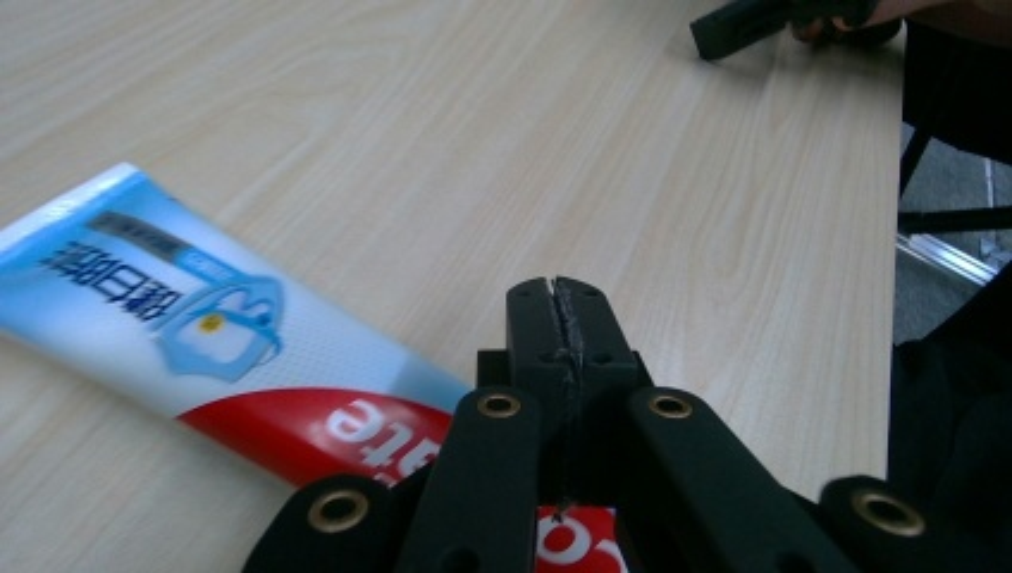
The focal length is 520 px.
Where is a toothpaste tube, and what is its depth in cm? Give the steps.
Location: (142, 299)
Opposite edges: (179, 418), (261, 259)
Span in the image = √((261 − 179)² + (418 − 259)²) = 179 px
Physical span ≈ 4.3 cm
Depth = focal length × physical span / span in the image = 520 × 4.3 / 179 = 12.5 cm
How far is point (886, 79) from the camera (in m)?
0.30
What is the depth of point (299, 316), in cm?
12.7
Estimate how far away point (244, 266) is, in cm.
13.4
